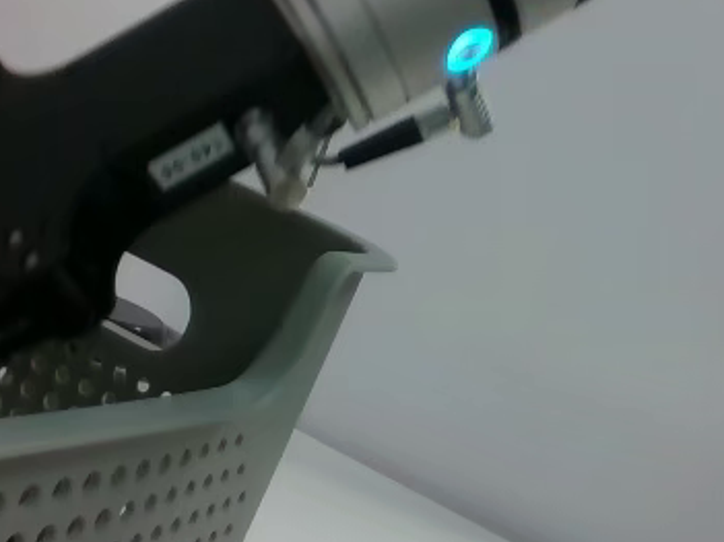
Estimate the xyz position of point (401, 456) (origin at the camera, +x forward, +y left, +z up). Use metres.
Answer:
(0.861, -0.027, -0.128)

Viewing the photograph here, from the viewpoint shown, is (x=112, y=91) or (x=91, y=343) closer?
(x=112, y=91)

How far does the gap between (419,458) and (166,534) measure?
0.57 meters

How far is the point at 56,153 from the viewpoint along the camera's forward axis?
0.29 metres

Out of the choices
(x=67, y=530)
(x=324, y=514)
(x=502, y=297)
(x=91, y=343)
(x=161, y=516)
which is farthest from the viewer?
(x=502, y=297)

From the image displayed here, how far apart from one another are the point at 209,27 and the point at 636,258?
57.2 centimetres

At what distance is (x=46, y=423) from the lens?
22.5cm

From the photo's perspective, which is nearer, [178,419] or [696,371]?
[178,419]

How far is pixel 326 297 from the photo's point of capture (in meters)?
0.31

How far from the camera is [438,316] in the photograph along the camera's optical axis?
0.85m

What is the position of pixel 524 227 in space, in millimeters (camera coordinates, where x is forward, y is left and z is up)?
(836, -109, 29)

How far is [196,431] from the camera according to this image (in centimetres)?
28.9

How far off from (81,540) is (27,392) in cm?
18.0

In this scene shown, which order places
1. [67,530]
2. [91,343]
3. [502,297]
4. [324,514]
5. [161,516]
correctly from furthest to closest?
1. [502,297]
2. [324,514]
3. [91,343]
4. [161,516]
5. [67,530]

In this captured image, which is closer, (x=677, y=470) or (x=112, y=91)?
(x=112, y=91)

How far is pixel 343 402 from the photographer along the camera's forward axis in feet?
2.86

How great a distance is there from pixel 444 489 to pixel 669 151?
0.889 ft

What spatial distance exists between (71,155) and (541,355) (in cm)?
58.3

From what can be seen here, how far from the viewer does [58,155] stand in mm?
288

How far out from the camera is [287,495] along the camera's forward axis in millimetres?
726

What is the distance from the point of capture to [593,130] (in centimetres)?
82.4

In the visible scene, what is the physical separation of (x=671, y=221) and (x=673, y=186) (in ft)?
0.07

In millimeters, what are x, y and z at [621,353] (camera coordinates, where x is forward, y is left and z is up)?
(819, -171, -54)
